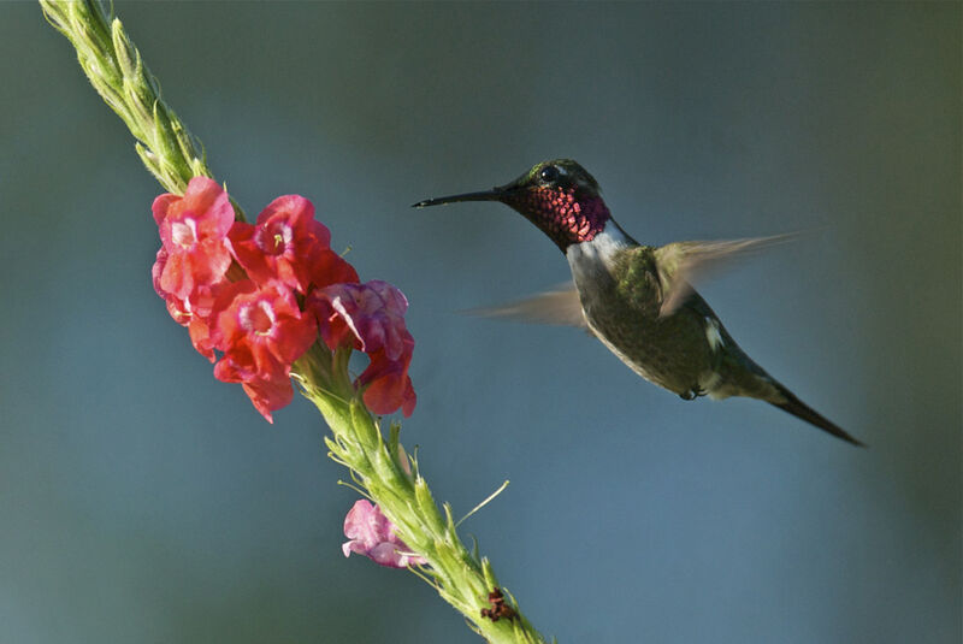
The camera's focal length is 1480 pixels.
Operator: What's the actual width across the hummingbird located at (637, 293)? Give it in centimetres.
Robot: Just about 1.8 cm.
